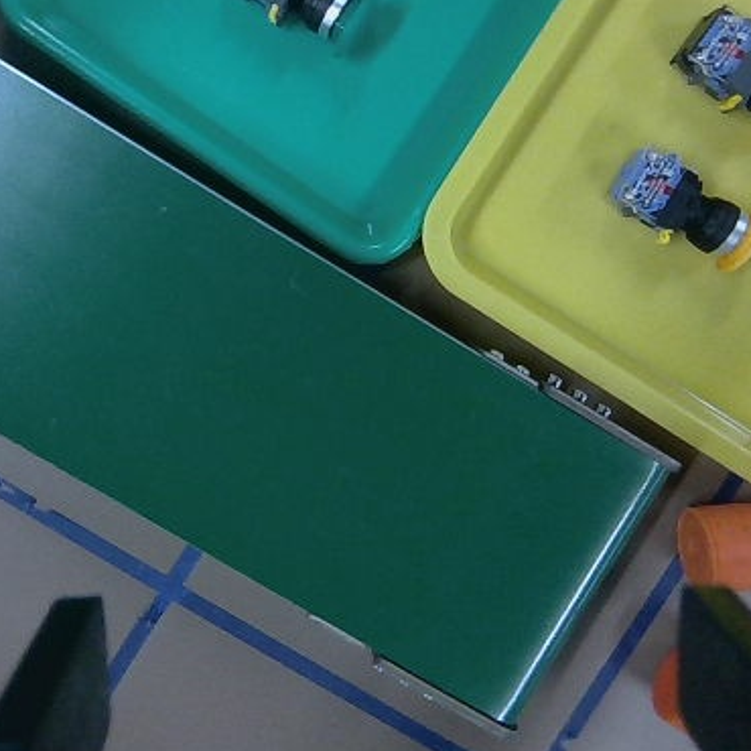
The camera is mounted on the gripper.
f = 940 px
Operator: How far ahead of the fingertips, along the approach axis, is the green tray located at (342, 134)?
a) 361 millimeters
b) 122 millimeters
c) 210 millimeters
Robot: a
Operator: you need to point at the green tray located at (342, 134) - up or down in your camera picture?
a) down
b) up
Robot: b
